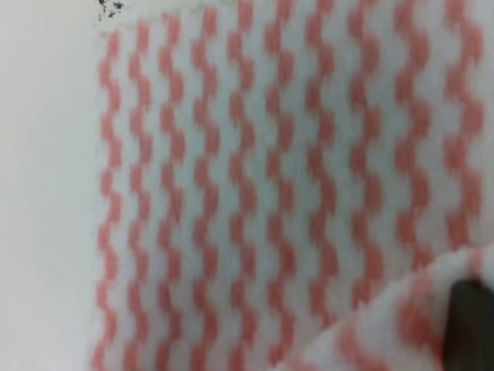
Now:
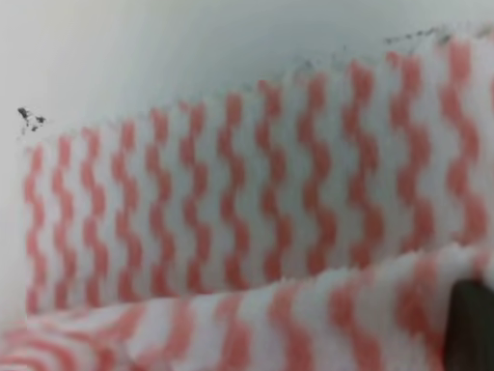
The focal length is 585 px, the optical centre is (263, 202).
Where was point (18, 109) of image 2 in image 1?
out of view
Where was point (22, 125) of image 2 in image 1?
[99, 11]
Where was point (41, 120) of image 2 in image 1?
[119, 6]
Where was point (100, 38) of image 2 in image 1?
out of view
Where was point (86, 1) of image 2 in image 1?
out of view
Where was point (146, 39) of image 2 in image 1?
out of view
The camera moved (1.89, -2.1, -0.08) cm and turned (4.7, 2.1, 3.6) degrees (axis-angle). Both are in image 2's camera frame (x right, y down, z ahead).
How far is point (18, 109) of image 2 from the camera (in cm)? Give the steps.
In image 1: out of view, so can't triangulate
Estimated depth: about 24.3 cm
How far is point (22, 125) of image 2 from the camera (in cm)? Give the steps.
In image 1: (99, 11)
Lens distortion: small
Without the rotation = (99, 11) rotated by (-4.7, -2.1, -3.6) degrees = (69, 72)
Disparity in y = 72 - 125 = -53 px
Pixels from centre = 72 - 202 = -130 px
Depth = (focal length * move down - pixels from centre * move ahead) / disparity = (585 * (-2.1) - (-130) * (-0.08)) / (-53) = (-1228.5 - 10.4) / (-53) = -1238.9 / (-53) = 23.4 cm
